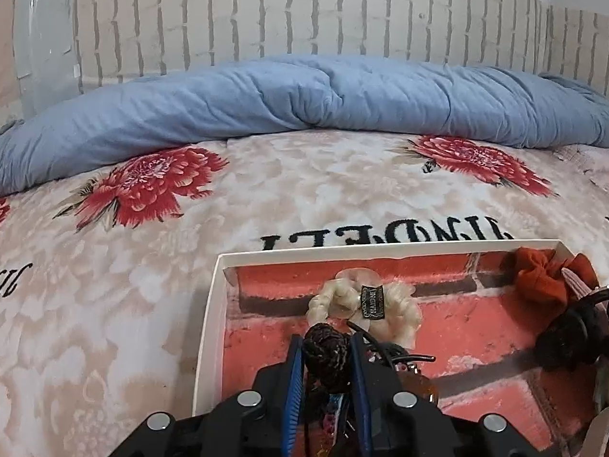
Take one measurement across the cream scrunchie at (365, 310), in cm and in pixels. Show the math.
Actual size ≈ 6.5 cm
Edge pixels: (319, 292), (421, 316)
Size in the image = √((421 − 319)² + (316 − 292)²) = 105 px
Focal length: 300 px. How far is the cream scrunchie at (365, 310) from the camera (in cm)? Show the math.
Distance = focal length × actual size / size in the image = 300 × 6.5 / 105 = 18.6 cm
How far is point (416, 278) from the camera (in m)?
0.233
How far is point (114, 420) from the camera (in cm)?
12.9
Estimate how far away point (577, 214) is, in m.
0.353
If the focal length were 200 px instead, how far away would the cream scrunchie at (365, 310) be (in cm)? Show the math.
Distance = focal length × actual size / size in the image = 200 × 6.5 / 105 = 12.4 cm
